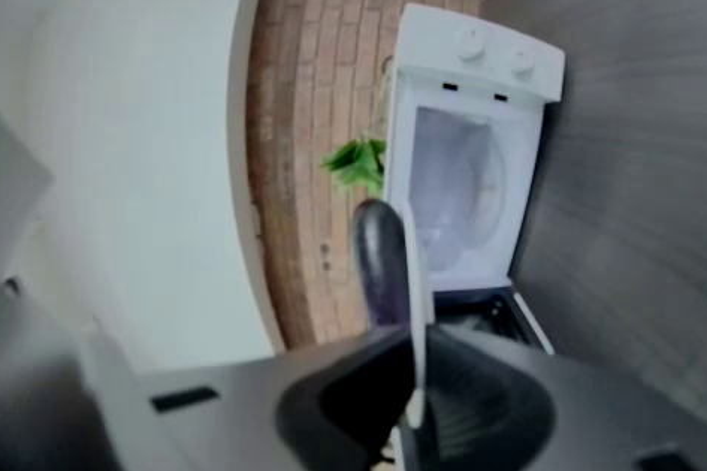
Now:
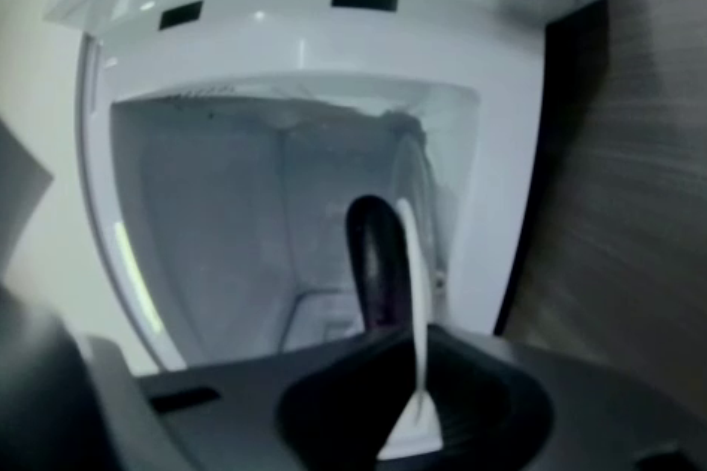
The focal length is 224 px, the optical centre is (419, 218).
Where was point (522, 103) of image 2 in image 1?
[535, 127]
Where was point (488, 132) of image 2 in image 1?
[525, 135]
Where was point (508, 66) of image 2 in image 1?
[532, 118]
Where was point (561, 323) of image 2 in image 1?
[547, 194]
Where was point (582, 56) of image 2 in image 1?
[554, 113]
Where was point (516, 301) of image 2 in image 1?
[532, 195]
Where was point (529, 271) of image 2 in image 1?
[536, 182]
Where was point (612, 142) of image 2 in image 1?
[558, 139]
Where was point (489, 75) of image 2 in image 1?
[526, 120]
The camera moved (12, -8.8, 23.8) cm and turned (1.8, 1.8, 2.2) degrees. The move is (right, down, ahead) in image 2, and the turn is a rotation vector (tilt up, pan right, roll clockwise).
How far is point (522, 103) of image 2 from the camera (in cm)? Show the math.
In image 1: (535, 127)
Lens distortion: too large to triangulate
Depth ≈ 8.9 cm
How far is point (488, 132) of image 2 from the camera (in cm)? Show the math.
In image 1: (525, 135)
Lens distortion: too large to triangulate
Depth ≈ 9.1 cm
